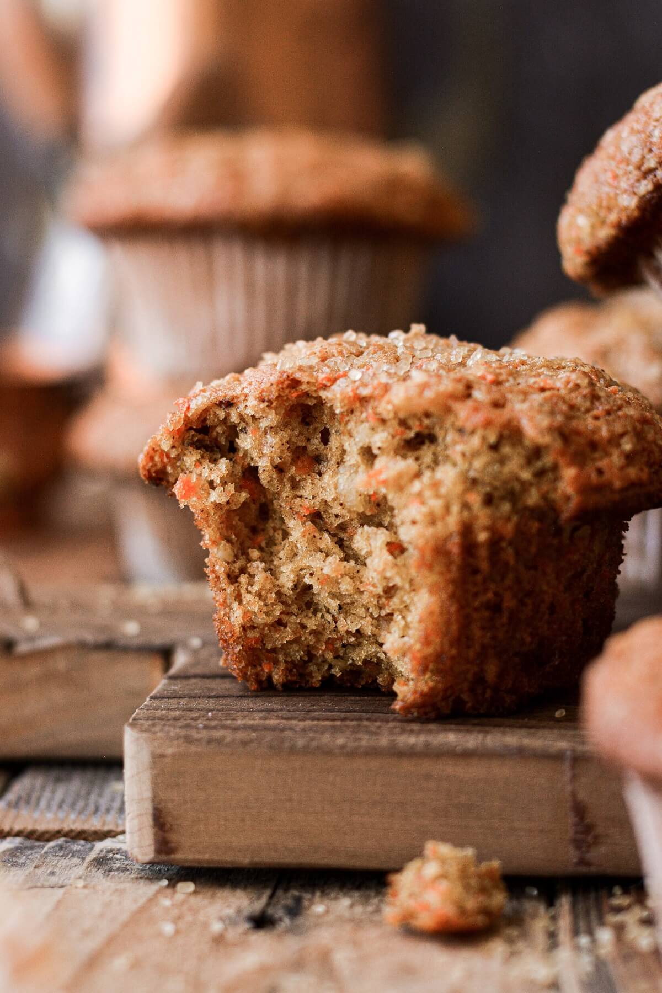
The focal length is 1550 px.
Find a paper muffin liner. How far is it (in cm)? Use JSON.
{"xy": [257, 294], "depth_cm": 32.5}
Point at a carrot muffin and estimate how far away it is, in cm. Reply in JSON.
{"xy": [263, 239], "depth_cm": 31.5}
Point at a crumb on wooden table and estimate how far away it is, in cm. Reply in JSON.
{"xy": [446, 892], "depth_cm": 19.4}
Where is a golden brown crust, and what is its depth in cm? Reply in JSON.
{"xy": [268, 186], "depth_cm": 30.9}
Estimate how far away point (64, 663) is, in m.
0.241
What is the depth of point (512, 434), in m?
0.201
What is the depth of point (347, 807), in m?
0.202
